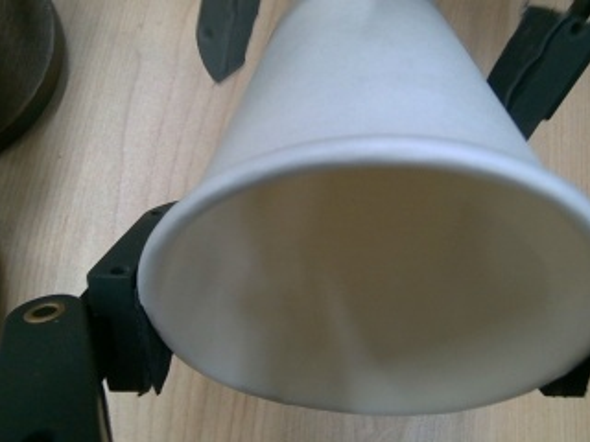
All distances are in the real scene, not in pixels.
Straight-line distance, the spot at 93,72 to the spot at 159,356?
5.5in.
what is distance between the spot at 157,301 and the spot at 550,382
2.7in.
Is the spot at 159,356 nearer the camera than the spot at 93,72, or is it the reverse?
The spot at 159,356.
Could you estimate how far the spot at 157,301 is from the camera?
2.6in.
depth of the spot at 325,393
3.4in.
